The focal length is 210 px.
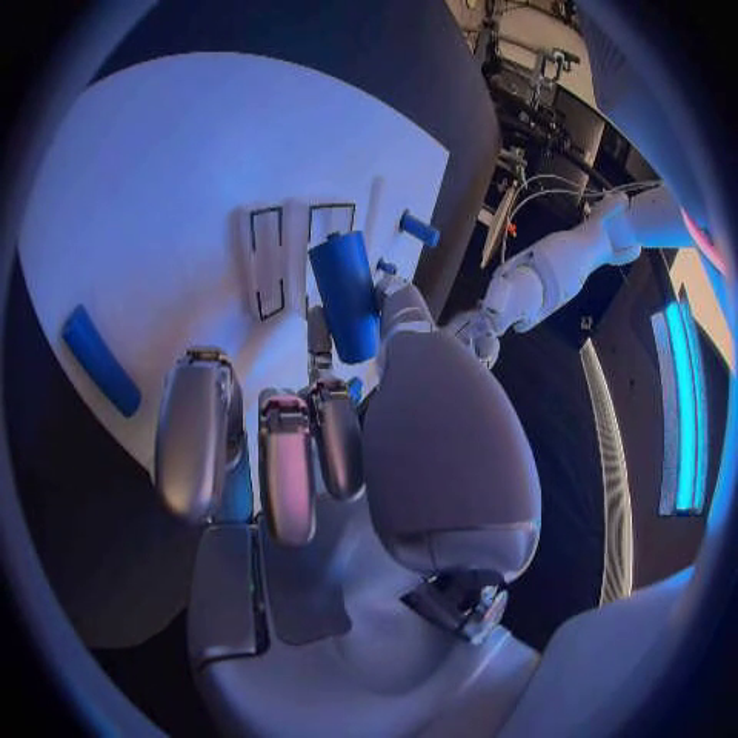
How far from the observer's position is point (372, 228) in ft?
0.58

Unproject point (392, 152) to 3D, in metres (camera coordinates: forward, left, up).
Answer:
(0.147, -0.025, 0.156)

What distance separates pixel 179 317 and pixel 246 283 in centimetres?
4.5

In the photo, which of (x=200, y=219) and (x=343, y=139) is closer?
(x=200, y=219)

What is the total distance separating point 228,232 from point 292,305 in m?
0.06

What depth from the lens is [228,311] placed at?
11.1cm

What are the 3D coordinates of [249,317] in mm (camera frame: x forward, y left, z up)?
(128, 78, 29)

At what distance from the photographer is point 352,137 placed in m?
0.11

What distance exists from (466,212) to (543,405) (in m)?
1.54

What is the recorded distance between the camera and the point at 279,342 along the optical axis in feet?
0.53

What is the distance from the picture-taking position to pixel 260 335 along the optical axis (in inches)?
5.62

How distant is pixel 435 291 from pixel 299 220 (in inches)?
18.48

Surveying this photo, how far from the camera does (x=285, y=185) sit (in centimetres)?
9.9

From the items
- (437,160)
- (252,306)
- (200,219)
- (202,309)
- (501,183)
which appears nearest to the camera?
(200,219)

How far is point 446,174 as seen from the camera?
24.6 cm

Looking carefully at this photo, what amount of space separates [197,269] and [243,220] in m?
0.03

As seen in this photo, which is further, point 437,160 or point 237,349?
point 437,160

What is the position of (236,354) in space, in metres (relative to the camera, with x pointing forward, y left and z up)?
(0.131, 0.091, 0.009)

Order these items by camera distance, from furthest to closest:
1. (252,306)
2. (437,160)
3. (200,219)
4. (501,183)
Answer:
(501,183) → (437,160) → (252,306) → (200,219)

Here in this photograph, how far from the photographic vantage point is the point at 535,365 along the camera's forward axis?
4.672 feet

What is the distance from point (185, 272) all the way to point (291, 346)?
0.10 meters

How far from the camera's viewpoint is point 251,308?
0.409 ft

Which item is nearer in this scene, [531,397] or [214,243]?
[214,243]
